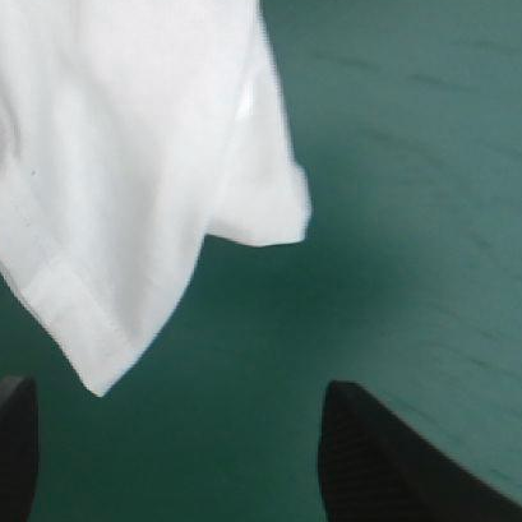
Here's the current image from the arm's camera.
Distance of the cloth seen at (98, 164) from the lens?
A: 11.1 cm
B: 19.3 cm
B
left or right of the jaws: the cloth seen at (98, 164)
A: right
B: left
B
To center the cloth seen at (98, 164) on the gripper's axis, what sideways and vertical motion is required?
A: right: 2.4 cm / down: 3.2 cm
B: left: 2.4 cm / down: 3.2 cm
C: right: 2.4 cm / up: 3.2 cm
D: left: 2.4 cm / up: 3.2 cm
D
